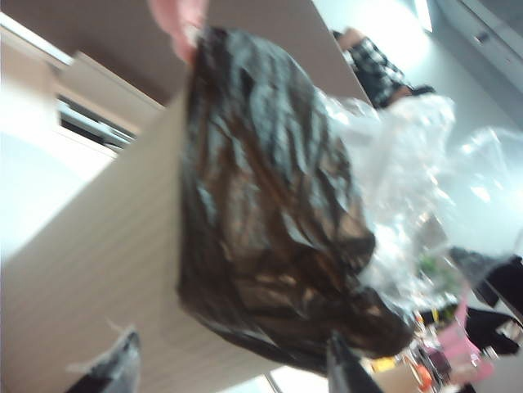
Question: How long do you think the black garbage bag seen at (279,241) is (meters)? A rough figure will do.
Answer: It's about 0.18 meters long.

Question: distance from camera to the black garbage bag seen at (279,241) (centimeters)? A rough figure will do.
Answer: 15 centimeters from the camera.

